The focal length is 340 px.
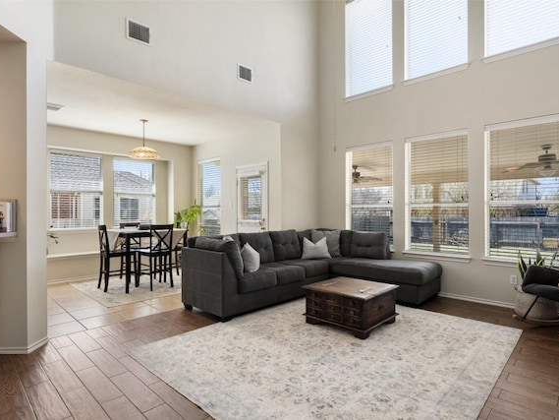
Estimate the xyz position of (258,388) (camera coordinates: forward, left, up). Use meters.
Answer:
(2.39, 0.15, -1.25)

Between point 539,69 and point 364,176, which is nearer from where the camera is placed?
point 539,69

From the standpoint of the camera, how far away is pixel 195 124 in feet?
19.8

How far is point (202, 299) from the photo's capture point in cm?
405

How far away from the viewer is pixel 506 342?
3.25 m

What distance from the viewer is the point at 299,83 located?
20.6ft

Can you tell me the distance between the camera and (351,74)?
247 inches

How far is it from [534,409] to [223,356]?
87.1 inches

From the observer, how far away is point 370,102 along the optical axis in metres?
5.89

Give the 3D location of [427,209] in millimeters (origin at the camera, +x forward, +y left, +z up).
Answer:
(5308, -2291, 15)

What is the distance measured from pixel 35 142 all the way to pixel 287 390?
10.1ft

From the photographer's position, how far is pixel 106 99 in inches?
184

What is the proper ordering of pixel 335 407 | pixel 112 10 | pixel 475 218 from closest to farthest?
pixel 335 407 < pixel 112 10 < pixel 475 218

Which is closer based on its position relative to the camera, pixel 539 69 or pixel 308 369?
pixel 308 369

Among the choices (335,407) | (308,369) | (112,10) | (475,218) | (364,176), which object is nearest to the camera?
(335,407)

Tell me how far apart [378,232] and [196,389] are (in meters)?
3.93

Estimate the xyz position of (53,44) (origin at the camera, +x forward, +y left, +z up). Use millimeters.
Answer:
(3443, 2297, 1678)

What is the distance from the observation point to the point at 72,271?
6026 mm

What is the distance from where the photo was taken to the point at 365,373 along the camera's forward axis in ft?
8.57

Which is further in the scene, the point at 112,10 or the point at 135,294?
the point at 135,294

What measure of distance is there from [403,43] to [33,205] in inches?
219

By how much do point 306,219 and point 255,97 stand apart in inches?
92.4

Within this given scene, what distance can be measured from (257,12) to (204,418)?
5630 mm
